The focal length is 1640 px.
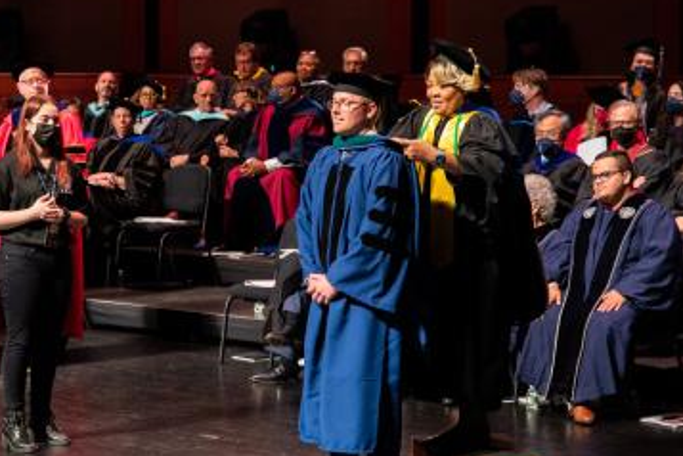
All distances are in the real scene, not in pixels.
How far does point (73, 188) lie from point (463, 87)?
1779 millimetres

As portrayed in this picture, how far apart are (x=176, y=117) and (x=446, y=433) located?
6.62 m

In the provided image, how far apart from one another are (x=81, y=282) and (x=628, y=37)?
6712 mm

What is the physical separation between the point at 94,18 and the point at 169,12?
2.53 ft

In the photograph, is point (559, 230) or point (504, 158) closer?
point (504, 158)

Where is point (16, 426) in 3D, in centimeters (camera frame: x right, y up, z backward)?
(-132, -81, -666)

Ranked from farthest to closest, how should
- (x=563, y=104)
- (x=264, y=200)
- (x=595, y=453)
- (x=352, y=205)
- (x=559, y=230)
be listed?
(x=563, y=104) → (x=264, y=200) → (x=559, y=230) → (x=595, y=453) → (x=352, y=205)

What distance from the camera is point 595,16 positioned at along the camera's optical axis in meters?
14.2

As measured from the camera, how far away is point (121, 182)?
11.1 metres

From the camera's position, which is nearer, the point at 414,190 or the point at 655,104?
the point at 414,190

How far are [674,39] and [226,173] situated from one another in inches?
173

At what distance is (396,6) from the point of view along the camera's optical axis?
15.2m

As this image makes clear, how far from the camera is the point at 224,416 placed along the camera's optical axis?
744 cm

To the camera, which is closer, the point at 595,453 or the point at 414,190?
the point at 414,190

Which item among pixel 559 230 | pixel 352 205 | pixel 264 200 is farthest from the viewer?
pixel 264 200

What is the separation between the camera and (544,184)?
29.1 ft

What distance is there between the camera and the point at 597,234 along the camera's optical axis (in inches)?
316

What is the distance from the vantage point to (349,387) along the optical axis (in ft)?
18.1

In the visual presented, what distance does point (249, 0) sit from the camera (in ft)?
51.3

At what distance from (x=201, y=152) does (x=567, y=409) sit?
4.79 meters

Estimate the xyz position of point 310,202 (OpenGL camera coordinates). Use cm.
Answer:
(-11, 9, -575)

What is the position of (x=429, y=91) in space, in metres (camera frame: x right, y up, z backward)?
(0.33, 0.51, -6.10)

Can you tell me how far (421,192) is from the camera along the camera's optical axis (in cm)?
571
